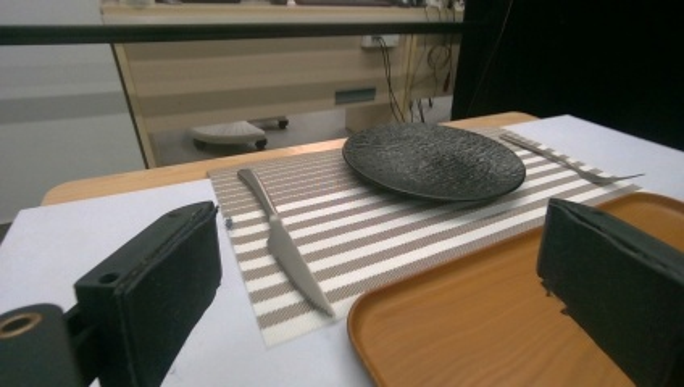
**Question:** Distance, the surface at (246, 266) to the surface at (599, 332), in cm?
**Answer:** 23.6 cm

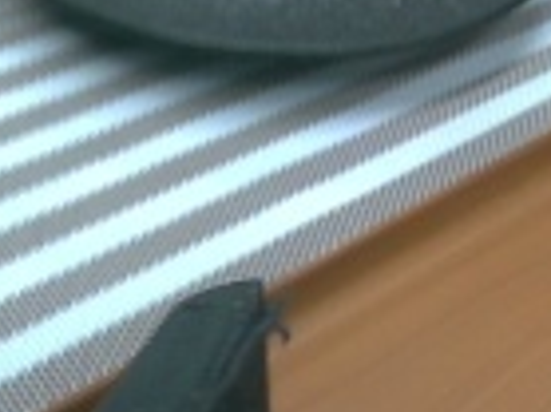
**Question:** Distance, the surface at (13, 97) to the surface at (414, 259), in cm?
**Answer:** 13.7 cm

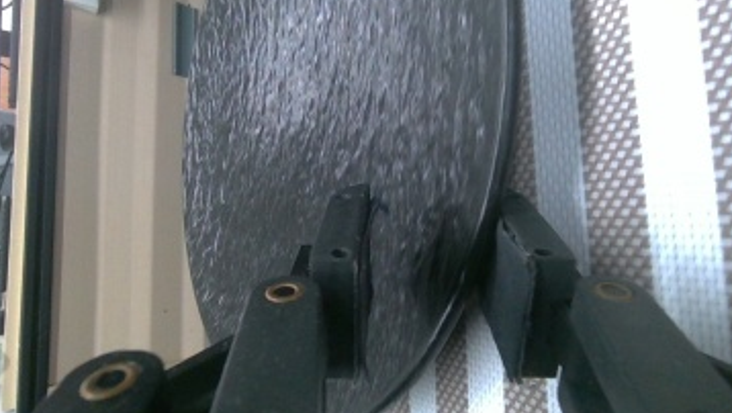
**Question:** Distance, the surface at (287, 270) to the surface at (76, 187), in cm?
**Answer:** 112.2 cm

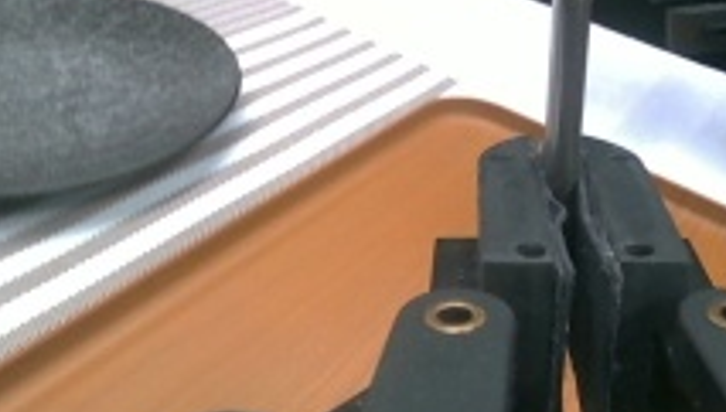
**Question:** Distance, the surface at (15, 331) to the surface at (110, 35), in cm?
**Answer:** 21.2 cm

